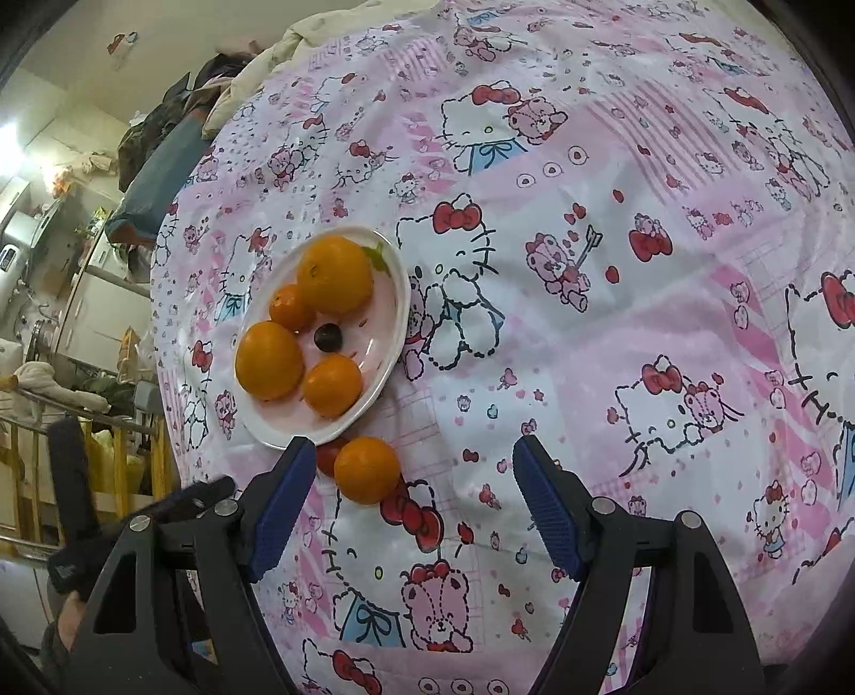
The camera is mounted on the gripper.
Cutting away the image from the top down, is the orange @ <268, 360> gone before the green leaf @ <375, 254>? no
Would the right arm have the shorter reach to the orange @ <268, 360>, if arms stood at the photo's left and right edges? no
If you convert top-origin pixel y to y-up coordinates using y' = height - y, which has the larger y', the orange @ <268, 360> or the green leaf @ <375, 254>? the green leaf
